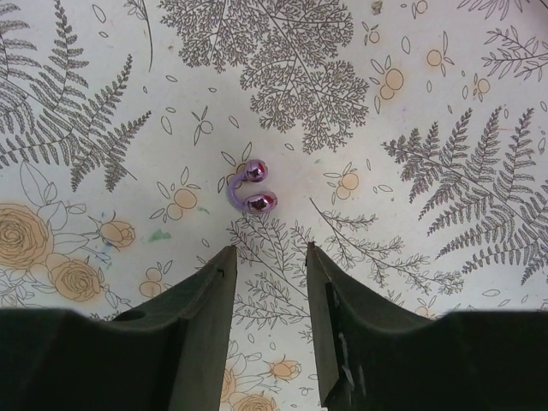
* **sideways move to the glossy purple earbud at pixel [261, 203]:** Left by 6 mm
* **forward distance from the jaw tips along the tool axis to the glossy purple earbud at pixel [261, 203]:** 45 mm
